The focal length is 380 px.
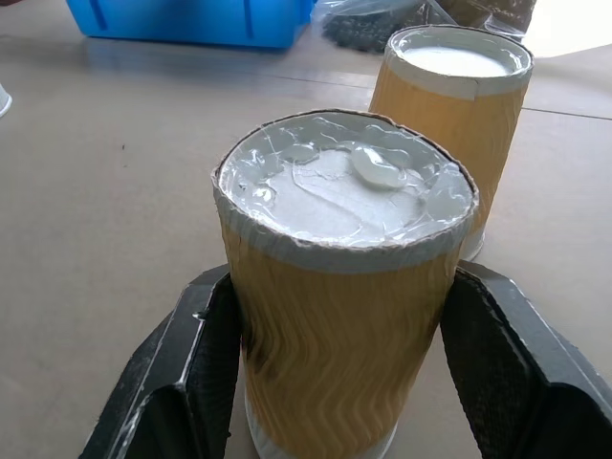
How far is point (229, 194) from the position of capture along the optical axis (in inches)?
2.93

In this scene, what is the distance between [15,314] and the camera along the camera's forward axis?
0.15m

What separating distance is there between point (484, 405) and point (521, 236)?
13.9 cm

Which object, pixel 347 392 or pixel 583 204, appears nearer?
pixel 347 392

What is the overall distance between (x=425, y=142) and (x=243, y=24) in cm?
29.0

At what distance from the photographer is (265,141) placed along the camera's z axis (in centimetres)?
9.0

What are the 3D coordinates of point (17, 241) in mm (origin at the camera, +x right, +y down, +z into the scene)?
(-135, 6, 178)

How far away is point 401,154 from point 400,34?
0.08 m

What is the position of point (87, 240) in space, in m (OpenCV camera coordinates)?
(-0.103, 0.005, 0.181)

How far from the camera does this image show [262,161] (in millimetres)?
87

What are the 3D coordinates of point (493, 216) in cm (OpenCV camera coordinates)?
(10.1, -0.7, 19.6)

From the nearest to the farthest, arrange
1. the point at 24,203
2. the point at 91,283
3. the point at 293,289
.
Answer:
1. the point at 293,289
2. the point at 91,283
3. the point at 24,203

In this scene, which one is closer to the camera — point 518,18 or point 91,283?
point 91,283

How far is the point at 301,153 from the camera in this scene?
0.299 feet

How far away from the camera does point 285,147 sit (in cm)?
9.1

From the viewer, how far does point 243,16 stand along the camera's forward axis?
318 mm

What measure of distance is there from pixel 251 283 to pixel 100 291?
115 millimetres

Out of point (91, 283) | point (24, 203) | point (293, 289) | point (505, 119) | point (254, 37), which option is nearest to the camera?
point (293, 289)

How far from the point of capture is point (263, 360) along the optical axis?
0.271 feet

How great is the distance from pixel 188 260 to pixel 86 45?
316 millimetres

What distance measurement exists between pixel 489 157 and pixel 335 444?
11.0 centimetres

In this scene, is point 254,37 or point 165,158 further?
point 254,37

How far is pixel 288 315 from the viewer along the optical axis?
2.78 inches
